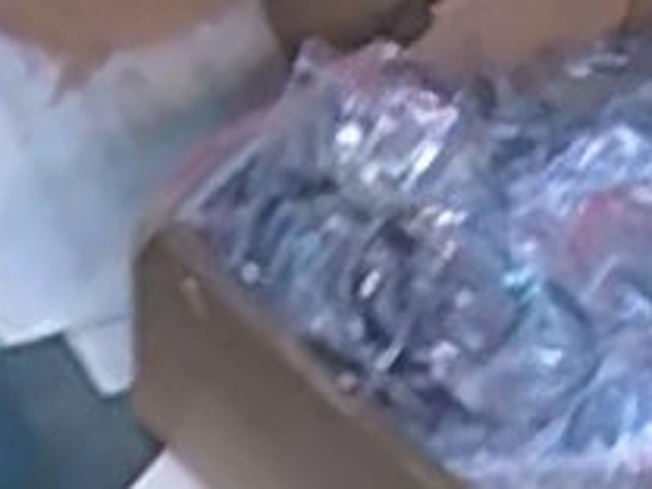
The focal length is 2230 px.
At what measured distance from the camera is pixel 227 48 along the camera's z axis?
73.3 centimetres

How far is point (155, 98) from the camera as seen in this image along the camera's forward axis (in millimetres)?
720

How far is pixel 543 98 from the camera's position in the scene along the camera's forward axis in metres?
0.61

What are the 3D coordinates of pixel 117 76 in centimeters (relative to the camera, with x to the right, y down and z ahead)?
(-6.7, -5.4, 72.0)

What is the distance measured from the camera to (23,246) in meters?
0.67

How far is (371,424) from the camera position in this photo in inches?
20.31

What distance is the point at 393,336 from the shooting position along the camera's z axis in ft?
1.84

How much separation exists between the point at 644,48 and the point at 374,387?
0.537ft

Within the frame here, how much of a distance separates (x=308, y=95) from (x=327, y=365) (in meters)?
0.09

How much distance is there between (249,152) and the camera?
574 mm

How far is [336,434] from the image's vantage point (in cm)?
53.0

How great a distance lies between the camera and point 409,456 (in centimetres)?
51.0

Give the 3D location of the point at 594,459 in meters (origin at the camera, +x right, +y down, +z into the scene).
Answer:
(0.065, 0.052, 0.546)

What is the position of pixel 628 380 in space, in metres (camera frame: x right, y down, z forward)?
(0.076, 0.034, 0.560)
